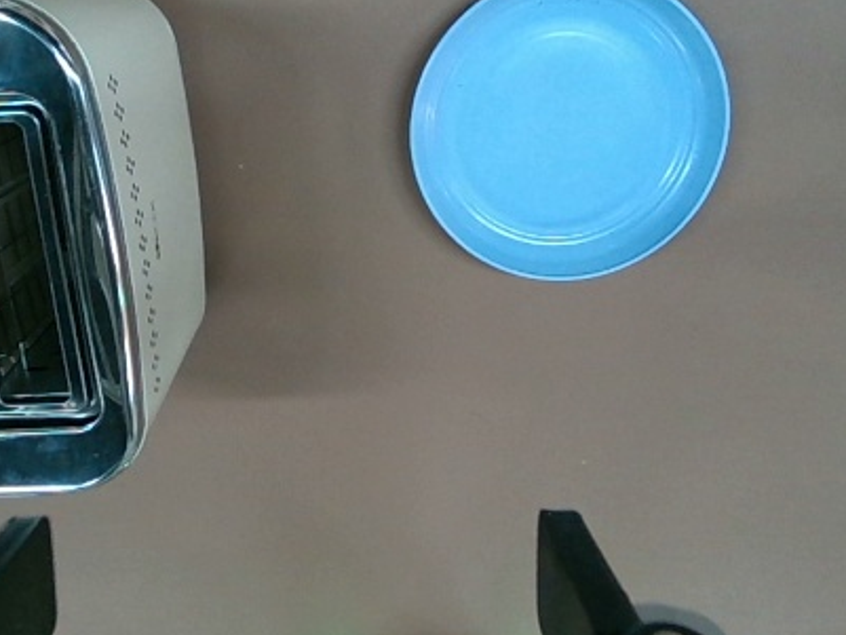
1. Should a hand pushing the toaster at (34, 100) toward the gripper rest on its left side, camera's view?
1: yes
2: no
1: yes
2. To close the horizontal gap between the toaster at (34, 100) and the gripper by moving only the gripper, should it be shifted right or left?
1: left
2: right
1: left
